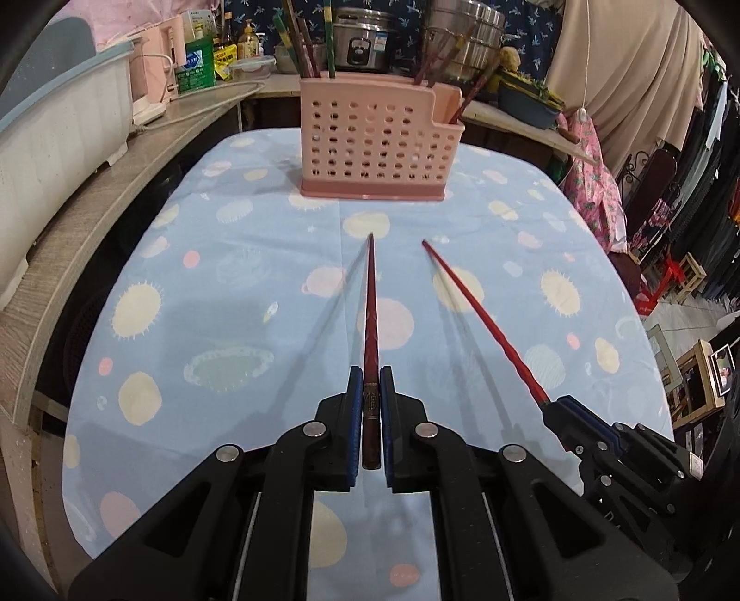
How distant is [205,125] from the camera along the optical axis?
35.8 cm

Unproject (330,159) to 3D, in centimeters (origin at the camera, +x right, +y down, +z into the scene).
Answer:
(-4.5, -15.7, 28.9)

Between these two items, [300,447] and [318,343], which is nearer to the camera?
[300,447]

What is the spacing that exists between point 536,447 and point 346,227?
27.7 centimetres

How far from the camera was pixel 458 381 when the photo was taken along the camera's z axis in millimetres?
208

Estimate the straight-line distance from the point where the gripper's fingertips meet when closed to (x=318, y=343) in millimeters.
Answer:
94

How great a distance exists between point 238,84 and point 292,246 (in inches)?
23.77

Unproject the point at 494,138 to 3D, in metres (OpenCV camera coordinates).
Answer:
(0.396, -0.520, 0.747)

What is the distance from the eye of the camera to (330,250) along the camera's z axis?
27.2cm

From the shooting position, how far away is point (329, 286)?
24.8cm

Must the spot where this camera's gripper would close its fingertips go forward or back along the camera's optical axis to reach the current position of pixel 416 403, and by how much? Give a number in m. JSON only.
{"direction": "back", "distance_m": 0.033}

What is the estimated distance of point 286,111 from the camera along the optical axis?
675mm

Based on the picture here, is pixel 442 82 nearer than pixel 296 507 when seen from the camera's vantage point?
No

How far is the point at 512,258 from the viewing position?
11.78 inches

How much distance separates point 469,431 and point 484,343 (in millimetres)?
79

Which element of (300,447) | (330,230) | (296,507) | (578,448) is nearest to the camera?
(296,507)

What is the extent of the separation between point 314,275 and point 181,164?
0.473m

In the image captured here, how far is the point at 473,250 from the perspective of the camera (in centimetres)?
29.7

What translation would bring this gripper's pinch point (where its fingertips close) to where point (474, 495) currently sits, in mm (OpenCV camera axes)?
(25, 11, -78)

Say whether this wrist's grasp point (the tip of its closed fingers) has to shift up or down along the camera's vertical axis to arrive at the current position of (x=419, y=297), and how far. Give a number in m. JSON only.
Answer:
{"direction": "up", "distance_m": 0.037}

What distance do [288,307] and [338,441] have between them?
0.167 metres

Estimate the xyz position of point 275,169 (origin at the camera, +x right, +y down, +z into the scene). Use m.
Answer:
(-0.135, -0.185, 0.356)

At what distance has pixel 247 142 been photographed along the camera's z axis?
41.5 centimetres

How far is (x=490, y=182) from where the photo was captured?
40.6 cm

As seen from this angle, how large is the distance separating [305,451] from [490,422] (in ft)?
0.557

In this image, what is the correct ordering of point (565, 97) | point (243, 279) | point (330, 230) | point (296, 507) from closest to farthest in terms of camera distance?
point (296, 507)
point (243, 279)
point (330, 230)
point (565, 97)

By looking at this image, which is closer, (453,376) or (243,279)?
(453,376)
